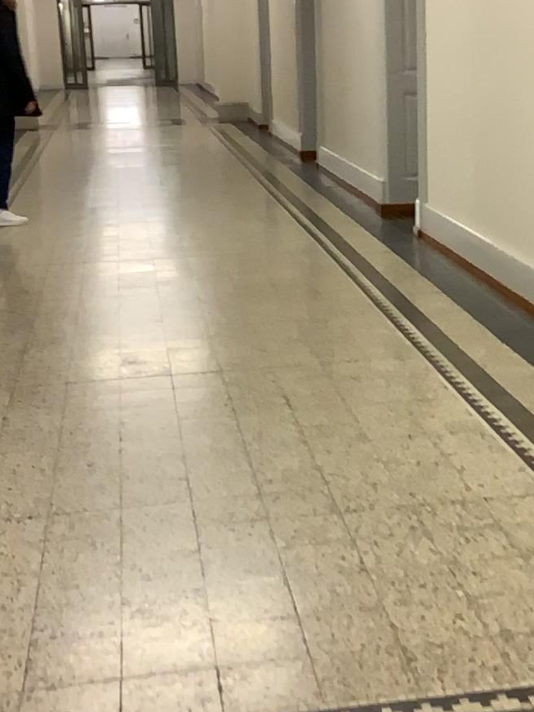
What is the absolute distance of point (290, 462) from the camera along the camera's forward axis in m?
4.01

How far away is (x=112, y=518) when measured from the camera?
11.9ft

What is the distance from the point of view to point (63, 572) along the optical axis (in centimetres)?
329

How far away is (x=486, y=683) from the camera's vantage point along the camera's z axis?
2.65 m

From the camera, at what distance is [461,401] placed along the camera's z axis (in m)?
4.56

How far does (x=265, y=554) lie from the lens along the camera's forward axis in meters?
3.34
